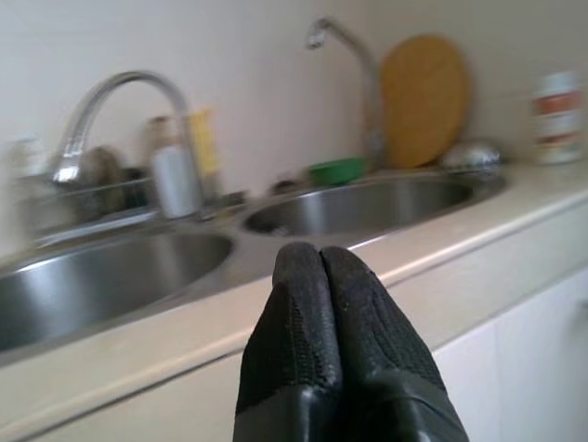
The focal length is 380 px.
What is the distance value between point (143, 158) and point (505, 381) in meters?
0.664

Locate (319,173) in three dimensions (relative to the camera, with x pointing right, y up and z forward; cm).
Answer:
(5.3, 10.1, 81.0)

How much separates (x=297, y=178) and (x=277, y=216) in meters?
0.158

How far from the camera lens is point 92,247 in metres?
0.603

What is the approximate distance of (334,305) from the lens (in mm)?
70

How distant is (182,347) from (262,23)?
759 mm

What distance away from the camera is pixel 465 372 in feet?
1.103

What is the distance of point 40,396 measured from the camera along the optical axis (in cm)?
20.0

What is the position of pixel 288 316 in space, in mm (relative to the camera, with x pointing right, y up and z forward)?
(-1, -16, 65)

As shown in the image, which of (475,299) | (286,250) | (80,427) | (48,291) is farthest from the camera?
(48,291)

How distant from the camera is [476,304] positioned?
0.328 m

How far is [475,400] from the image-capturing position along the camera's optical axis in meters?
0.349

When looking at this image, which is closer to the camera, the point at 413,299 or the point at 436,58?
the point at 413,299

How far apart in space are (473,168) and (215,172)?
19.00 inches

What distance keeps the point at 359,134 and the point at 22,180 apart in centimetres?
69.0

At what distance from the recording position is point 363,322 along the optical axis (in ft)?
0.213

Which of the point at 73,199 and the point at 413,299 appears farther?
the point at 73,199

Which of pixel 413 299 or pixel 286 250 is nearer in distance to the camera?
pixel 286 250

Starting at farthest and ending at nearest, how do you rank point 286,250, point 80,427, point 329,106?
point 329,106, point 80,427, point 286,250

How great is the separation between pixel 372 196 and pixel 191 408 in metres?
0.627

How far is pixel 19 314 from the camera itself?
1.719ft

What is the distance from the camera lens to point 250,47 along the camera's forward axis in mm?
793

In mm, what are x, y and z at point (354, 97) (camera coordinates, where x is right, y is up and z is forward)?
(144, 297, 904)
